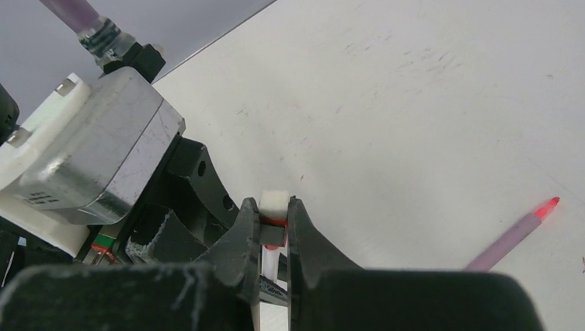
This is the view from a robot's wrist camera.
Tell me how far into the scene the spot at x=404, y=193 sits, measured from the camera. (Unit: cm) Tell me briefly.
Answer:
Close to 30.7 centimeters.
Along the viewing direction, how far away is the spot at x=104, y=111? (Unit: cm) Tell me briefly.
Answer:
Approximately 11.6 centimeters.
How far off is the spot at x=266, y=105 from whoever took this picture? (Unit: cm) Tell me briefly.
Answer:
About 40.2 centimeters from the camera.
